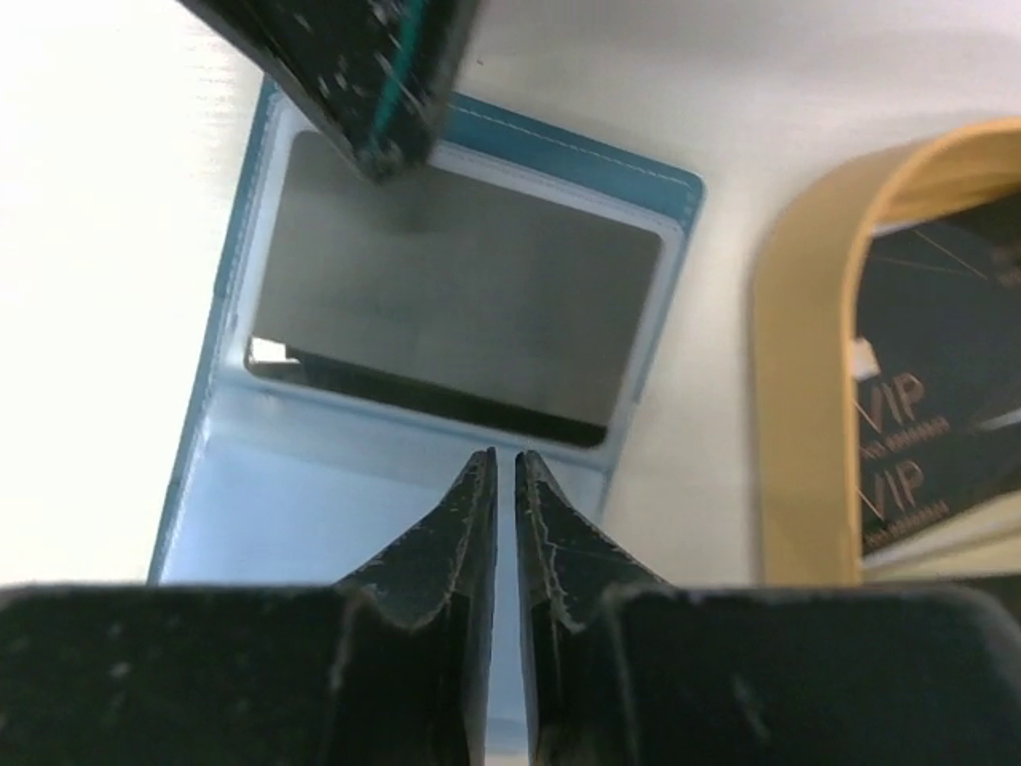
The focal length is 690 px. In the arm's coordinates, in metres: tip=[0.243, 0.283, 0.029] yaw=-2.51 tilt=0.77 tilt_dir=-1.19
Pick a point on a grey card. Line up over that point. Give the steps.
Grey card: at (461, 304)
Where the gripper would land: (487, 444)
Error right in the image ~ -0.005 m
Error up in the image ~ 0.034 m
Image right, in the arm's axes = (cos(yaw), sin(yaw)) = (cos(-2.51), sin(-2.51)) = (-0.807, -0.590)
Image up, in the arm's axes = (-sin(yaw), cos(yaw)) = (0.590, -0.807)
Move = error right * image right + error up * image up = -0.005 * (-0.807, -0.590) + 0.034 * (0.590, -0.807) = (0.024, -0.024) m
Target = tip + move = (0.243, 0.283) + (0.024, -0.024) = (0.267, 0.259) m
Length of the move = sqrt(0.024**2 + (-0.024)**2) = 0.034 m
Lined up before the move (within 0.02 m)? 0.034 >= 0.02, so no
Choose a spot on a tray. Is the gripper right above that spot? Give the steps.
Tray: at (796, 319)
Where the gripper would land: (487, 444)
Error right in the image ~ 0.068 m
Error up in the image ~ 0.030 m
Image right, in the arm's axes = (cos(yaw), sin(yaw)) = (cos(-2.51), sin(-2.51)) = (-0.807, -0.590)
Image up, in the arm's axes = (-sin(yaw), cos(yaw)) = (0.590, -0.807)
Move = error right * image right + error up * image up = 0.068 * (-0.807, -0.590) + 0.030 * (0.590, -0.807) = (-0.037, -0.064) m
Target = tip + move = (0.243, 0.283) + (-0.037, -0.064) = (0.206, 0.219) m
Length of the move = sqrt((-0.037)**2 + (-0.064)**2) = 0.074 m
Lined up (within 0.02 m)? 0.074 >= 0.02, so no
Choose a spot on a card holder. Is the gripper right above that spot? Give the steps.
Card holder: at (677, 192)
Where the gripper would land: (487, 444)
Error right in the image ~ 0.049 m
Error up in the image ~ 0.061 m
Image right, in the arm's axes = (cos(yaw), sin(yaw)) = (cos(-2.51), sin(-2.51)) = (-0.807, -0.590)
Image up, in the arm's axes = (-sin(yaw), cos(yaw)) = (0.590, -0.807)
Move = error right * image right + error up * image up = 0.049 * (-0.807, -0.590) + 0.061 * (0.590, -0.807) = (-0.004, -0.078) m
Target = tip + move = (0.243, 0.283) + (-0.004, -0.078) = (0.239, 0.205) m
Length of the move = sqrt((-0.004)**2 + (-0.078)**2) = 0.078 m
Lined up (within 0.02 m)? 0.078 >= 0.02, so no
